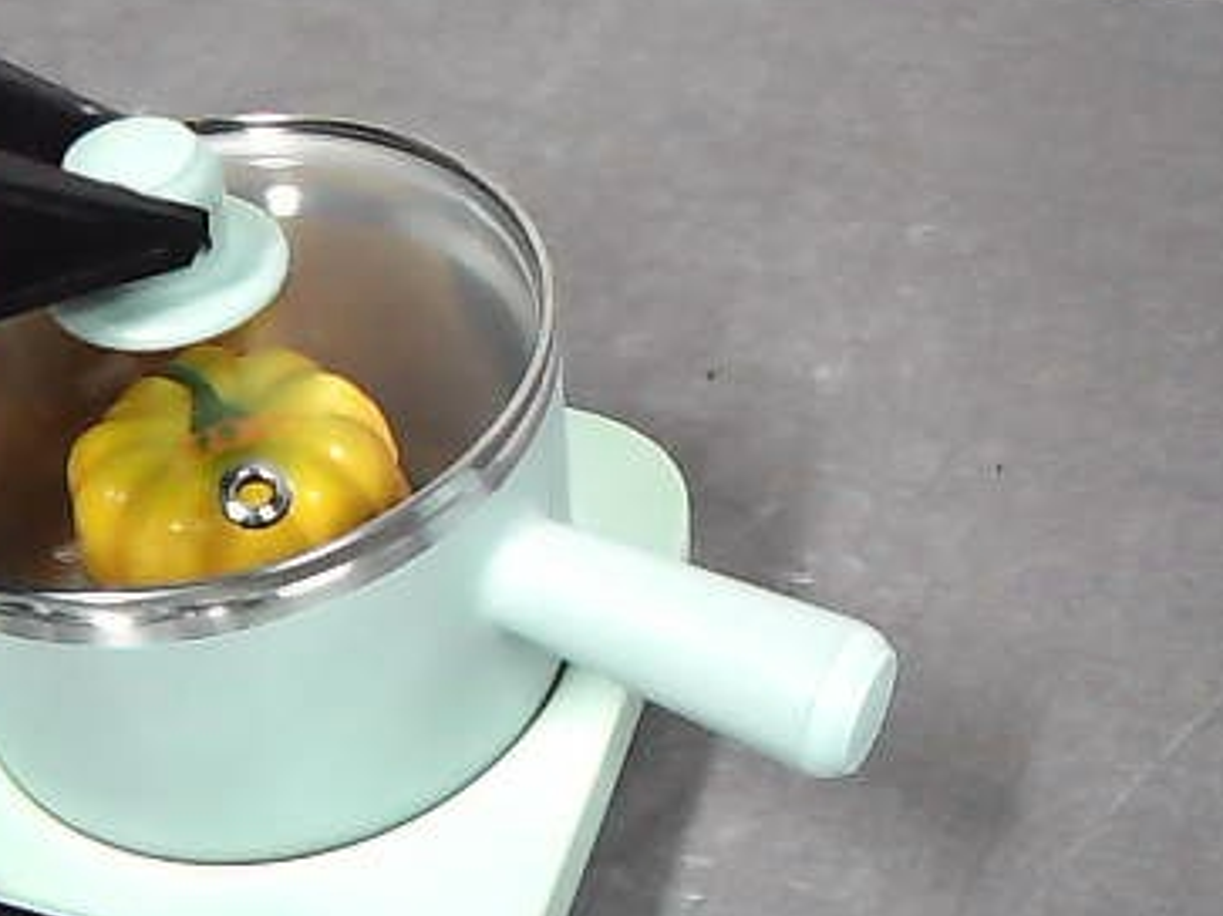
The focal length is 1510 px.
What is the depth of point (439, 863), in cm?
34.0
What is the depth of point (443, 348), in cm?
36.6
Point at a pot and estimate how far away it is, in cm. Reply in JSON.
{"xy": [288, 705], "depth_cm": 30.2}
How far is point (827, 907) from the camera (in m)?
0.390
